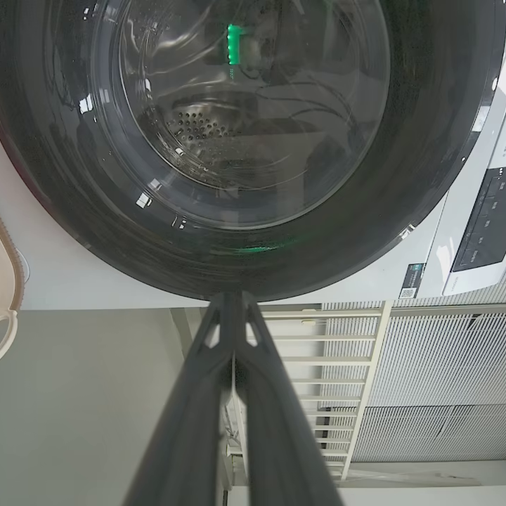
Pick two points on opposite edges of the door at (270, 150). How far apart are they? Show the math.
Actual size ~ 44.7 cm
Edge pixels: (5, 150), (464, 150)
Size in pixels = 464 - 5 = 459 px
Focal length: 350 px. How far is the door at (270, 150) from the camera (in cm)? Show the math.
Distance = focal length * actual size / size in pixels = 350 * 44.7 / 459 = 34.1 cm
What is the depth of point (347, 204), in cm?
38.1
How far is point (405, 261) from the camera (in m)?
0.452
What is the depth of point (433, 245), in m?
0.438
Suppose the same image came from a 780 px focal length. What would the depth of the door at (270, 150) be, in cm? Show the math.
Distance = focal length * actual size / size in pixels = 780 * 44.7 / 459 = 76.0 cm
